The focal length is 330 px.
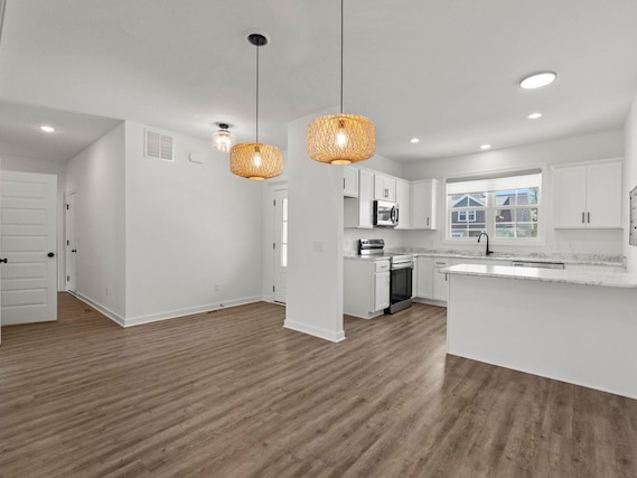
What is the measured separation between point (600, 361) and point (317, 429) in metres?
2.35

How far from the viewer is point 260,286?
613 cm

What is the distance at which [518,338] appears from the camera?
304cm

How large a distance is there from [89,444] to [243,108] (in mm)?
3344

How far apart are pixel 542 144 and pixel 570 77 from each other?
237 cm

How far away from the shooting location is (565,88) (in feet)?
10.7

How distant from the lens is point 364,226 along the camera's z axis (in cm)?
535

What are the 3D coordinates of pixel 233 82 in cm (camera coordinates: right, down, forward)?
(-82, -151, 322)

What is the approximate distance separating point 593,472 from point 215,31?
3.58 meters

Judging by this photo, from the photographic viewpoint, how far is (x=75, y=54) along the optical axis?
2.74 meters

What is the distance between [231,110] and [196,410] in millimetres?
3151

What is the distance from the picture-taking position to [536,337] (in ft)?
9.67

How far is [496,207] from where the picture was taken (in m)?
5.67

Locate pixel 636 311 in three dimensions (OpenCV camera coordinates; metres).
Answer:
(2.44, 0.56, 2.53)

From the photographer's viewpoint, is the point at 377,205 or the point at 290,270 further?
the point at 377,205

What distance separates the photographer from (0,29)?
1818 mm

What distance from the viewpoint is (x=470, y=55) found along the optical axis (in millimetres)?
2694

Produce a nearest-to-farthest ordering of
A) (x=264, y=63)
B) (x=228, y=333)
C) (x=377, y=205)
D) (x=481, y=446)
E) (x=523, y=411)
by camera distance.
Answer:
(x=481, y=446), (x=523, y=411), (x=264, y=63), (x=228, y=333), (x=377, y=205)

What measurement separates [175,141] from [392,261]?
3.71m

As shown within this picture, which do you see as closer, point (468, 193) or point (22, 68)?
point (22, 68)

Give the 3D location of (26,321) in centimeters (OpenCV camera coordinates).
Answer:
(-401, 114, 463)

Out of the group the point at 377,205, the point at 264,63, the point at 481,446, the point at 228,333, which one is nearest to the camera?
the point at 481,446
